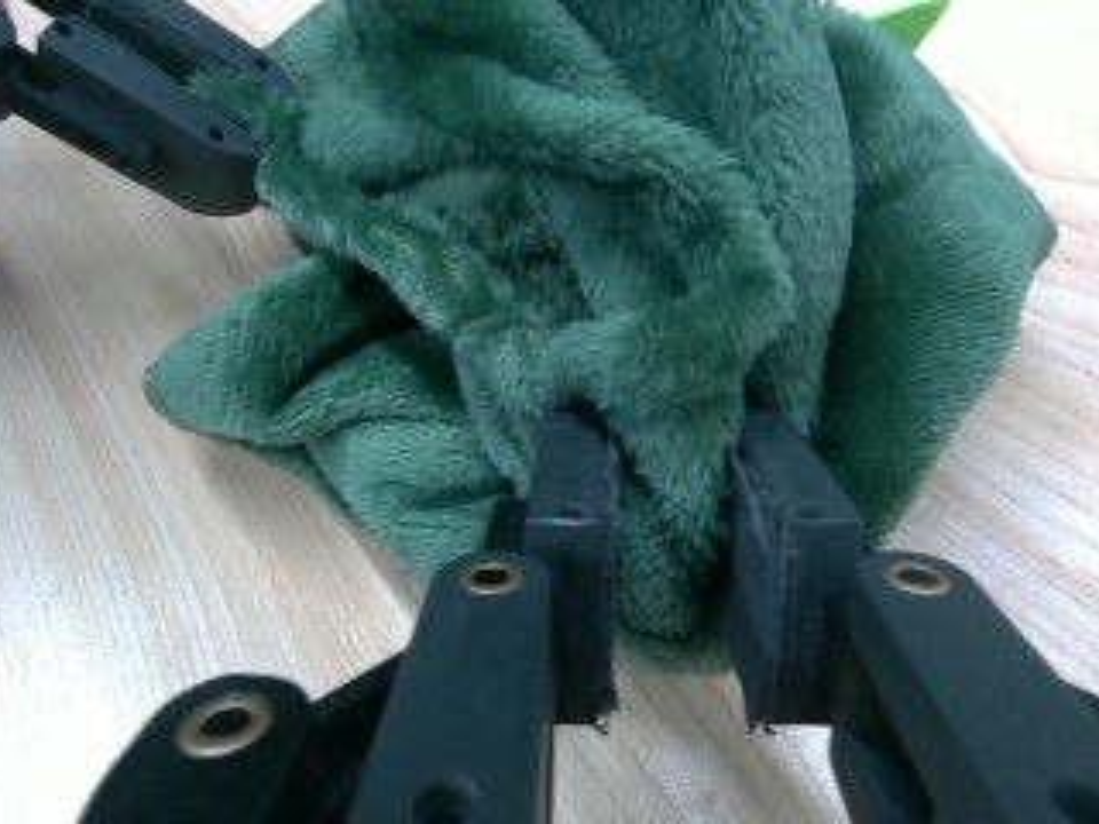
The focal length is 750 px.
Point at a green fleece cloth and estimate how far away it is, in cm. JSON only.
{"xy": [661, 211], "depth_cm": 8.5}
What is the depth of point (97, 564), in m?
0.152
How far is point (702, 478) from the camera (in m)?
0.084
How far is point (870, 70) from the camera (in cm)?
9.6
